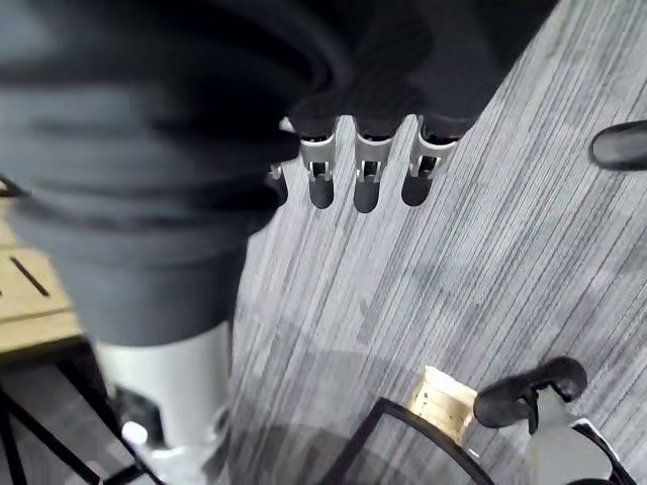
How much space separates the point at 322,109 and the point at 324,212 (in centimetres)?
68.1

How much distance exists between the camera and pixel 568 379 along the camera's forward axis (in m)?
0.49

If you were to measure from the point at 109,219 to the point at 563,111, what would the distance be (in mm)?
670

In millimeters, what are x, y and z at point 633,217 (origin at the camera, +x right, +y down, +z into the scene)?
(488, -56, 461)

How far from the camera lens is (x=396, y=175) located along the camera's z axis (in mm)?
649

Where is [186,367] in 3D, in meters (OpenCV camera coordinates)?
(-0.027, 0.023, 0.063)

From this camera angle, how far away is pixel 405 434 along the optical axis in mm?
662

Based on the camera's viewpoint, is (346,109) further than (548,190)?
No

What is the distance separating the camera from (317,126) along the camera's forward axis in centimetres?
10.2

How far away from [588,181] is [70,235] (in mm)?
661

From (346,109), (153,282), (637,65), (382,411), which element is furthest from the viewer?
(382,411)

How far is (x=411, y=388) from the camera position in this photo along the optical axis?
0.65 m

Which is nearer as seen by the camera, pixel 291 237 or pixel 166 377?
pixel 166 377

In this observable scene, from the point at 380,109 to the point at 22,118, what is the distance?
0.07 metres

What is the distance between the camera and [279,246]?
2.747 feet

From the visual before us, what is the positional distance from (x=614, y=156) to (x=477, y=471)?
58.8 cm

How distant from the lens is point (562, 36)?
0.49 metres

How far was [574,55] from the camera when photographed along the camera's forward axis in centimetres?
48.4

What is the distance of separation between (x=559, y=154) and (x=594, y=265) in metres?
0.19

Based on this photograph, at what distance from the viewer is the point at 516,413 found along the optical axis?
513mm

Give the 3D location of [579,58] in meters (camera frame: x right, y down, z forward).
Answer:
(0.425, -0.316, 0.481)

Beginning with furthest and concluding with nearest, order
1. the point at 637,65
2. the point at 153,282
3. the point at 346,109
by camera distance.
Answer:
1. the point at 637,65
2. the point at 346,109
3. the point at 153,282

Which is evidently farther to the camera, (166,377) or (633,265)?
(633,265)
